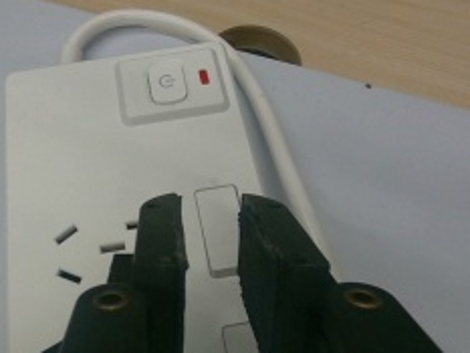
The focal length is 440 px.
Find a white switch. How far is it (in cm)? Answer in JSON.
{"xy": [166, 81], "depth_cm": 15.9}
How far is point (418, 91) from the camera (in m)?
0.215
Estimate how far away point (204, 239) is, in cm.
13.8
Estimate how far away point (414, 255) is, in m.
0.159
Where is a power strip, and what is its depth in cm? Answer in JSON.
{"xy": [126, 134], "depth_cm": 15.4}
